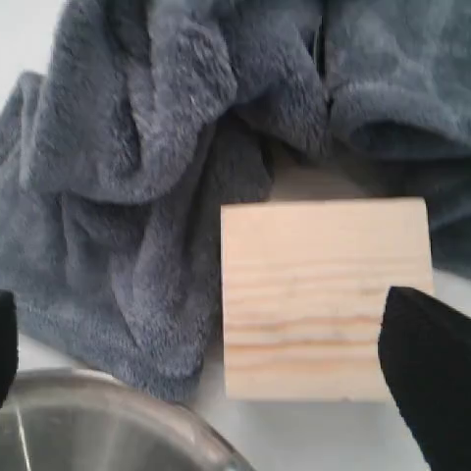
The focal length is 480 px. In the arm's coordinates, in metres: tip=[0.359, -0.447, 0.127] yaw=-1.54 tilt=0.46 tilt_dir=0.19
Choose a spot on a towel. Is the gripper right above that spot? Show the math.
Towel: at (82, 208)
Spot straight below the gripper: (216, 303)
Gap right in the image ~ -0.072 m
Gap up in the image ~ 0.047 m
Image right, in the arm's axes = (cos(yaw), sin(yaw)) = (cos(-1.54), sin(-1.54)) = (0.031, -1.000)
Image up, in the arm's axes = (-sin(yaw), cos(yaw)) = (1.000, 0.031)
Move = gap right * image right + gap up * image up = -0.072 * (0.031, -1.000) + 0.047 * (1.000, 0.031) = (0.045, 0.073) m
New position = tip + move = (0.359, -0.447) + (0.045, 0.073) = (0.404, -0.374) m
Distance to move = sqrt(0.045**2 + 0.073**2) = 0.086 m
Lined up (within 0.02 m)? 0.086 >= 0.02, so no
